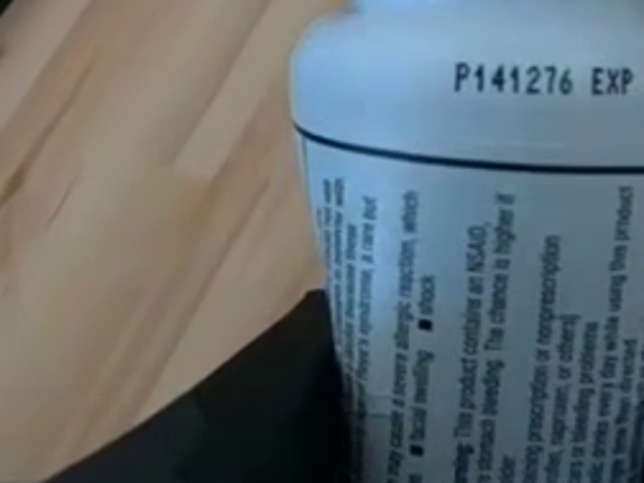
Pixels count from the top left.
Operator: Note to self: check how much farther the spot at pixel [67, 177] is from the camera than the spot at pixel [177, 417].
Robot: About 35.9 cm.
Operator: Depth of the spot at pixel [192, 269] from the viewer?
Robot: About 40.9 cm.
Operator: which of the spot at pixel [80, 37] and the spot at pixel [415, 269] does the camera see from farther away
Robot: The spot at pixel [80, 37].
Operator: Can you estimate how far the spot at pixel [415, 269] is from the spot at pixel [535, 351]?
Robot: About 1.4 cm.
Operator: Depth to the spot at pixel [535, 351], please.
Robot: About 7.7 cm.
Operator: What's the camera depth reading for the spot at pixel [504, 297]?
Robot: About 7.6 cm.
